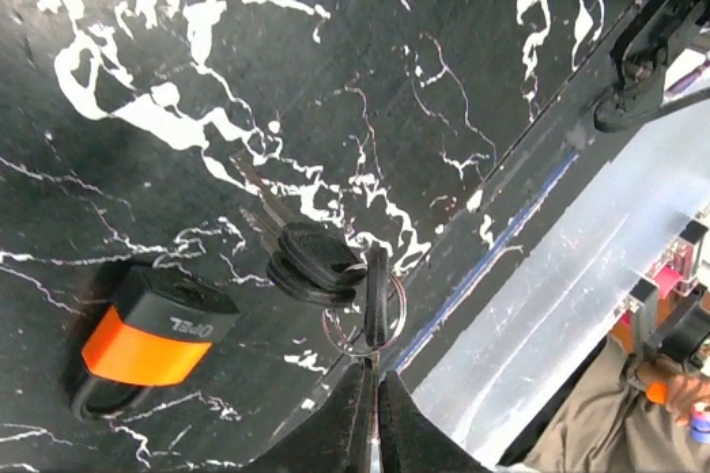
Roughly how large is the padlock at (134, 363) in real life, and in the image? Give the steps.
Actual size ≈ 7.1 cm
Edges: (96, 418), (194, 279)
Size in pixels = √((194 - 96)² + (418 - 279)²) = 170 px
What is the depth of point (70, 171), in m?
0.161
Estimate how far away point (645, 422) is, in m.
1.046
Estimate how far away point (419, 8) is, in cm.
21.0
